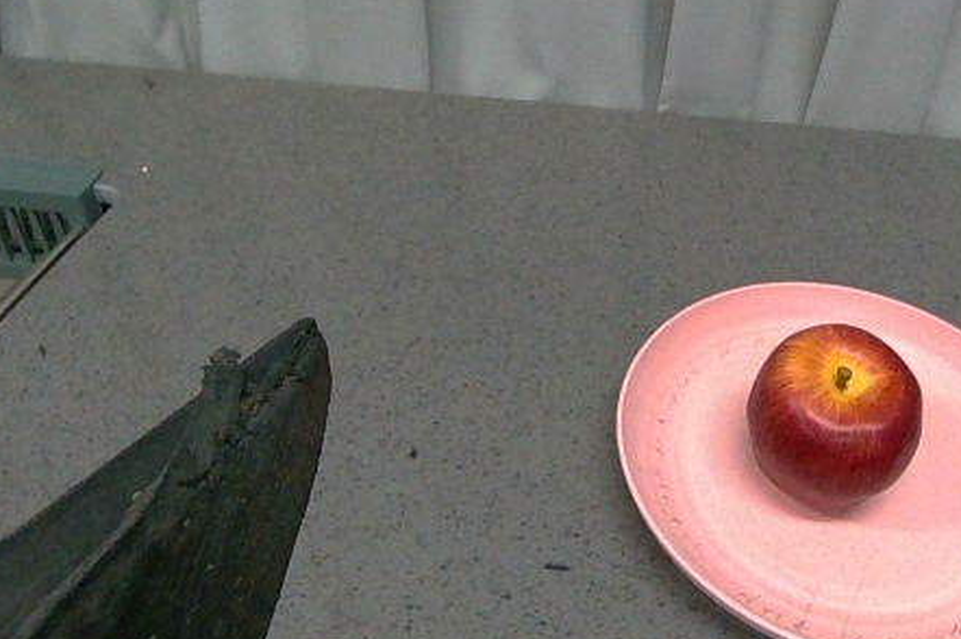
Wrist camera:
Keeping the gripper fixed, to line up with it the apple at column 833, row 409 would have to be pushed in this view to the left.
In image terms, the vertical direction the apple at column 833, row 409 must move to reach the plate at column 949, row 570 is down.
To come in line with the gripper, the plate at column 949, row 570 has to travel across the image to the left.
